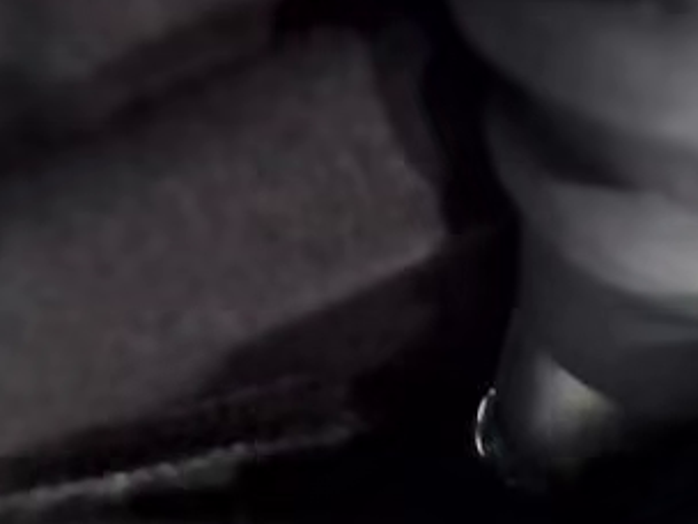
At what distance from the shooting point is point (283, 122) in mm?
75

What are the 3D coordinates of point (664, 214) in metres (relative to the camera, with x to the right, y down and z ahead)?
(0.027, -0.004, 0.058)

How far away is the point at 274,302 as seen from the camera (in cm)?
7.6

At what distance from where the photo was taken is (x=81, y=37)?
0.264 feet

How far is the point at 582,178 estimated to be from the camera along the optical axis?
0.202 ft

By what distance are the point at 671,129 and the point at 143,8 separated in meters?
0.057

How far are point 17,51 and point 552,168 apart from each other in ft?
0.194

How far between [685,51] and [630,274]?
0.019m

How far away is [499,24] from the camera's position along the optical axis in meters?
0.061

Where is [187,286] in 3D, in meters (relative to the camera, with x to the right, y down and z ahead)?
(-0.017, 0.003, 0.076)

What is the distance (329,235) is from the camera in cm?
7.5

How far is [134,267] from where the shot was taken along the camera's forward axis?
7.6 centimetres

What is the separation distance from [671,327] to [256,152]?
0.045 metres

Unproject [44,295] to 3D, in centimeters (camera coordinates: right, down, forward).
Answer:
(-3.1, 0.4, 7.6)

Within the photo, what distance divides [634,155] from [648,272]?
0.010 meters

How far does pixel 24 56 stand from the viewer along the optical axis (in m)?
0.081

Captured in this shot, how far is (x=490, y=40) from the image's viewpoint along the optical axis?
0.062 metres

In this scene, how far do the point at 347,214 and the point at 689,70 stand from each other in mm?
36
